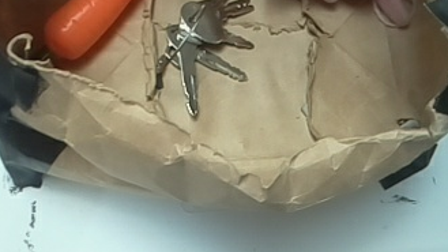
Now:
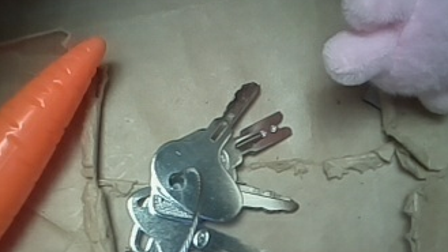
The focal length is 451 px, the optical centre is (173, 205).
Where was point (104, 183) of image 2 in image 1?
[154, 22]
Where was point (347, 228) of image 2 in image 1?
[278, 59]
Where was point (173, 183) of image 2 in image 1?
[188, 22]
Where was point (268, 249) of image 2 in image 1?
[236, 65]
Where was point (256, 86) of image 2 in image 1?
out of view
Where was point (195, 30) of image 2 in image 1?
out of view
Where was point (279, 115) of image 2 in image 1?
out of view
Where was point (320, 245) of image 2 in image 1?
[263, 66]
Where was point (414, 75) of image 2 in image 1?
out of view
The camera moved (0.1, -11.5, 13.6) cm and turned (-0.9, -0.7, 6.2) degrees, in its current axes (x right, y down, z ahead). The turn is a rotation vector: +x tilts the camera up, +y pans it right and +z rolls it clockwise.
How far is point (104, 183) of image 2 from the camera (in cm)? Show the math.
In image 1: (154, 22)
Lens distortion: small
Without the rotation = (154, 22) rotated by (0.9, 0.7, -6.2) degrees = (139, 17)
Disparity in y = 17 − 183 = -166 px
Pixels from centre = 17 − 205 = -188 px
Depth = (focal length × move down − pixels from centre × move ahead) ÷ disparity = (451 × (-11.5) − (-188) × 13.6) ÷ (-166) = (-5186.5 − (-2556.8)) ÷ (-166) = -2629.7 ÷ (-166) = 15.8 cm
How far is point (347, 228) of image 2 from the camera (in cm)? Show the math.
In image 1: (278, 59)
Lens distortion: small
Without the rotation = (278, 59) rotated by (0.9, 0.7, -6.2) degrees = (267, 40)
Disparity in y = 40 − 228 = -188 px
Pixels from centre = 40 − 205 = -165 px
Depth = (focal length × move down − pixels from centre × move ahead) ÷ disparity = (451 × (-11.5) − (-165) × 13.6) ÷ (-188) = (-5186.5 − (-2244)) ÷ (-188) = -2942.5 ÷ (-188) = 15.7 cm
